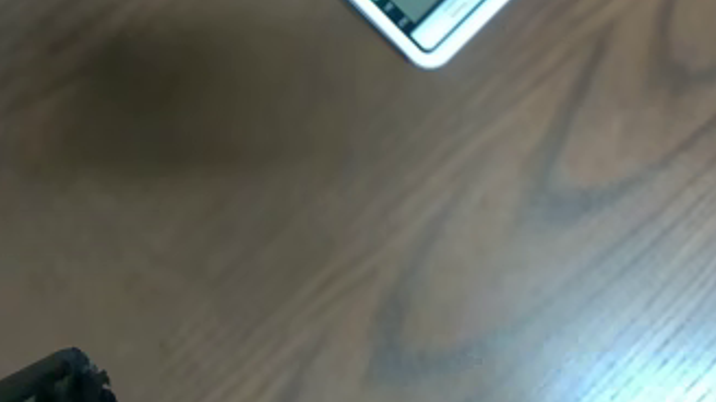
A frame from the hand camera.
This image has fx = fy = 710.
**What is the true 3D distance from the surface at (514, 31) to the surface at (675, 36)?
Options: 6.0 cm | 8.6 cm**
8.6 cm

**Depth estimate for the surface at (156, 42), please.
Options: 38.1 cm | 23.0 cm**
38.1 cm

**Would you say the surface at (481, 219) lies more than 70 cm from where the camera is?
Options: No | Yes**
No

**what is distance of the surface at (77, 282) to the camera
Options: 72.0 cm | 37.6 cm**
37.6 cm

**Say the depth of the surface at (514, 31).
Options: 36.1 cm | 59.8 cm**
36.1 cm

